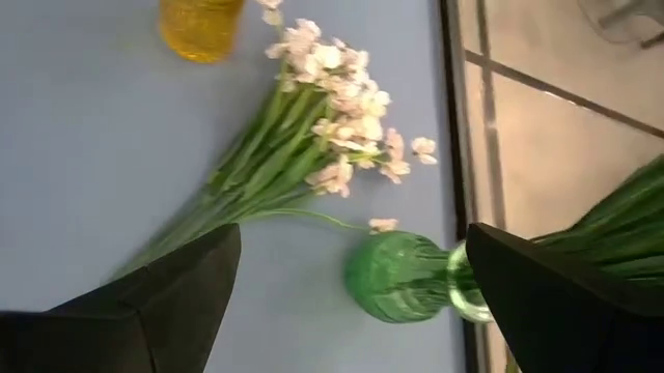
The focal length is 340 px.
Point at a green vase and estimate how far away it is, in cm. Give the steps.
Position in the image: (409, 279)
Endpoints: (417, 235), (418, 320)
Apparent size = √((418 - 417)² + (320 - 235)²) = 85 px
True size ≈ 6.2 cm
Distance from the camera = focal length × true size / apparent size = 340 × 6.2 / 85 = 24.8 cm
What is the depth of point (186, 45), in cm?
27.1
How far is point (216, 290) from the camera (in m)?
0.087
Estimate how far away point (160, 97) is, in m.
0.273
